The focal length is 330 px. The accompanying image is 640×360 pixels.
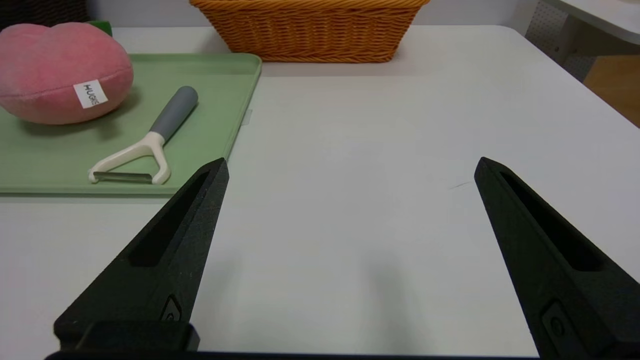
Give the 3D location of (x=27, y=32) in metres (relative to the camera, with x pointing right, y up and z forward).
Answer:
(-0.277, 0.141, 0.303)

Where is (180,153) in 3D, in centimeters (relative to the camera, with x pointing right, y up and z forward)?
(-13.2, 2.7, 29.9)

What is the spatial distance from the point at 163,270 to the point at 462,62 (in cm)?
47.5

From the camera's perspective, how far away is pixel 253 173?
281mm

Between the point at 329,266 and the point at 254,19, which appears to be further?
the point at 254,19

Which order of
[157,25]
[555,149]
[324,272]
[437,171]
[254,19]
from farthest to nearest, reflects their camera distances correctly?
[157,25], [254,19], [555,149], [437,171], [324,272]

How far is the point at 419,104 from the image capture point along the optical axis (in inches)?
14.28

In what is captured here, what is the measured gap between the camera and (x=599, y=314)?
61mm

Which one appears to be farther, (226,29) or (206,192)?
(226,29)

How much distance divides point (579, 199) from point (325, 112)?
24.1 centimetres

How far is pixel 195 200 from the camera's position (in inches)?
3.68

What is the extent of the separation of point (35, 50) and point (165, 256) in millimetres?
331

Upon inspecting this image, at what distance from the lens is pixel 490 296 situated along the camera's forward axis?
195 mm

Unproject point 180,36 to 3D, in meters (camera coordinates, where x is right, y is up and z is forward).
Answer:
(-0.240, 0.245, 0.542)

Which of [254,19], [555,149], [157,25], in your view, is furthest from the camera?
[157,25]

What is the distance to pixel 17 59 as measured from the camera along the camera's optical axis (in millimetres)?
279

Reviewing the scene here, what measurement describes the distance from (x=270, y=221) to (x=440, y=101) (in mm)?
245

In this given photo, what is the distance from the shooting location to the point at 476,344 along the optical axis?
0.574 feet

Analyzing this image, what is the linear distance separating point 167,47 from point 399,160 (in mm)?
427

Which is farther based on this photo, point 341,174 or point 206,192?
point 341,174

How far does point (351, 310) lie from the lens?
0.624 ft

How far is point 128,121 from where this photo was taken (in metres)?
0.341

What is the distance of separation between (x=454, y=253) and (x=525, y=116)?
0.215 m
